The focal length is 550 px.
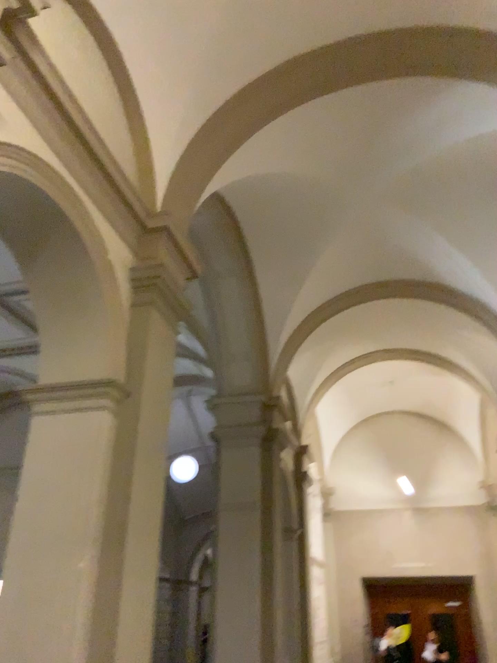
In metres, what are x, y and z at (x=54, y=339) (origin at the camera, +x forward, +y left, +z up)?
(4.09, 1.44, -0.07)

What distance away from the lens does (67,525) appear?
350 centimetres

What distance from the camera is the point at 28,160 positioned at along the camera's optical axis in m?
3.26

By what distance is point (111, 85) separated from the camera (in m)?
4.55

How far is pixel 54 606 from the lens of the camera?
329 centimetres

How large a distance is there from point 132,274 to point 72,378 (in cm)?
91

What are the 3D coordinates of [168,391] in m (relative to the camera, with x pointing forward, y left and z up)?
(4.47, 0.65, -0.49)

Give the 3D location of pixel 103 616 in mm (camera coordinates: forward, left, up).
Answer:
(3391, 892, -1750)

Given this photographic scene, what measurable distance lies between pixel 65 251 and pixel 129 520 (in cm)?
190

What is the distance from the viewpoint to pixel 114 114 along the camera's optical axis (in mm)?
4555

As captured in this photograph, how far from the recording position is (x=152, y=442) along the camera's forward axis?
4086 millimetres

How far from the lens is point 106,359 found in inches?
158

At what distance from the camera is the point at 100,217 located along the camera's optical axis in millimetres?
4035

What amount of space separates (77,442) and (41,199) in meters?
1.61

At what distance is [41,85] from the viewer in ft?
10.9
